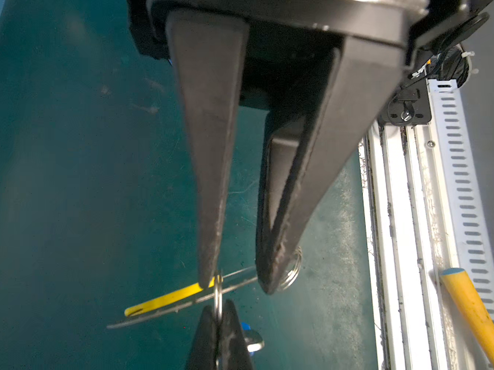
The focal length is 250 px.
Query: If the hand keeps moving straight where it points, how far until the fingertips are level with the yellow sleeve at (169, 297)? Round it. Don't use digits.
Result: Seven inches
Query: Tell me whether the yellow sleeve at (169, 297) is left or right of the end effector.
Result: Left
